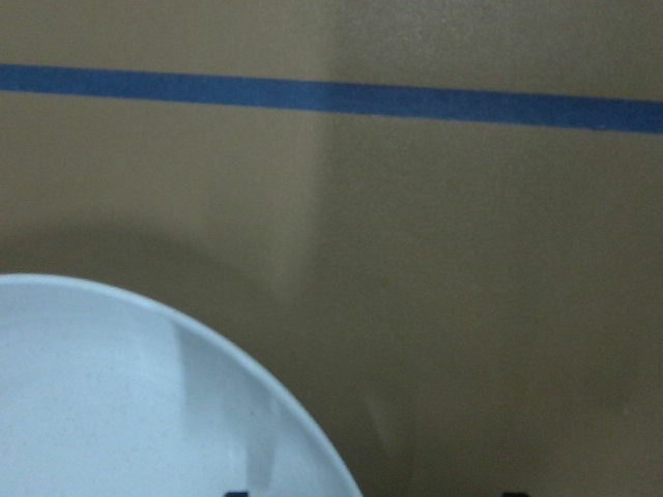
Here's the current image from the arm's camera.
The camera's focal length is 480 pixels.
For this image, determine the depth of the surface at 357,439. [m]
~0.163m.

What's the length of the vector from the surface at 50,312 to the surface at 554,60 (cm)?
~18.3cm.

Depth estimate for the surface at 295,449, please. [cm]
~15.1cm.

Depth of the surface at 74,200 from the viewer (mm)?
~174mm.

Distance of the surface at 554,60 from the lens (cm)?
~15.2cm.

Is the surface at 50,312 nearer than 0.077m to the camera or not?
No.

